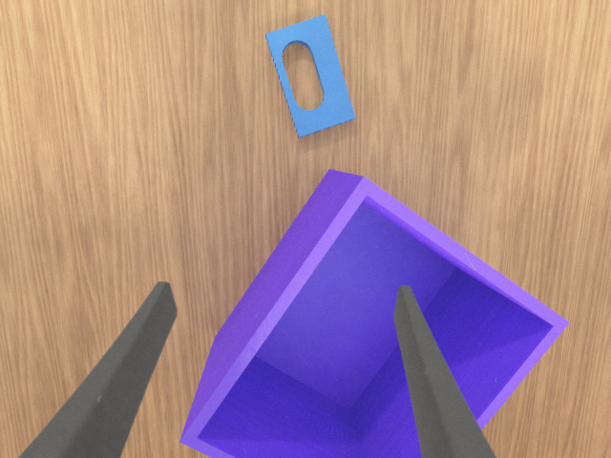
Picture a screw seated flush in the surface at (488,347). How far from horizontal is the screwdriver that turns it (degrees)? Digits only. 0
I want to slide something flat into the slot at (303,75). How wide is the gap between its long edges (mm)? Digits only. 31
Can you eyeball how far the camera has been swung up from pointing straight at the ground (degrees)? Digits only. 12
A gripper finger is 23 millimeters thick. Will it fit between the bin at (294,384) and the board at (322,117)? Yep
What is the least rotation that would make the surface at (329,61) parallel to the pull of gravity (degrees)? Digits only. 90
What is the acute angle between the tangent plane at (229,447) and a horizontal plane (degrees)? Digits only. 90
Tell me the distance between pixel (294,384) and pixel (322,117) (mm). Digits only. 296
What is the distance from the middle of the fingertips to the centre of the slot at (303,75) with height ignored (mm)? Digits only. 126
